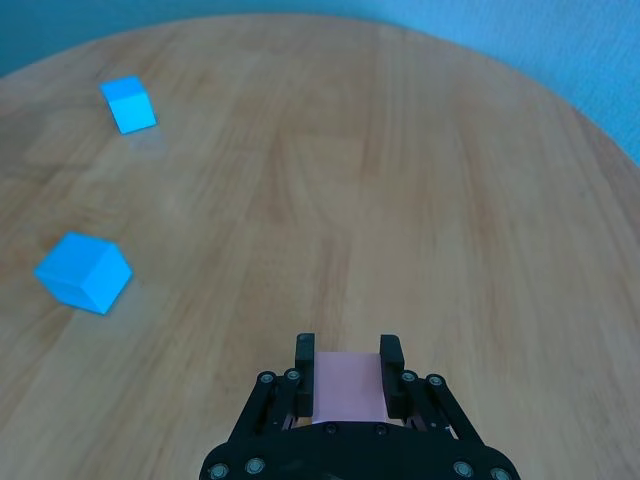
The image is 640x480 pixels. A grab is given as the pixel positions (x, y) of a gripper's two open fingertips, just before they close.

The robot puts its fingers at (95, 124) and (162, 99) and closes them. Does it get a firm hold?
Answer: Yes

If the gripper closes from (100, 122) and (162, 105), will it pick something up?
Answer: Yes

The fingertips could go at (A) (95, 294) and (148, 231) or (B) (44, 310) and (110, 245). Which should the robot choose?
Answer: B

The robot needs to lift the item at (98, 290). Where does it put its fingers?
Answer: [[8, 310], [168, 272]]

